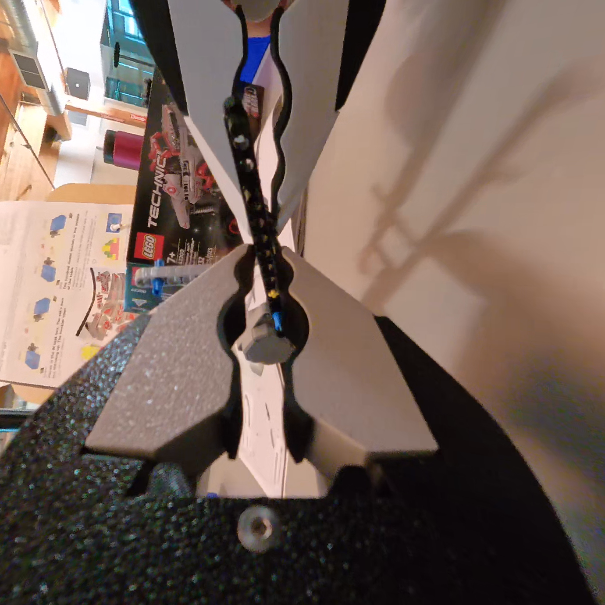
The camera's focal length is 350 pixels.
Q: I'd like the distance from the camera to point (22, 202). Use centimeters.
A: 51.6 centimeters
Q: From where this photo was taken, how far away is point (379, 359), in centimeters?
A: 8.7 centimeters
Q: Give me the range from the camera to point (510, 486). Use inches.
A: 2.6 inches
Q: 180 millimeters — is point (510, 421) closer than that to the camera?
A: yes
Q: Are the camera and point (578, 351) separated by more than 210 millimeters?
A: no
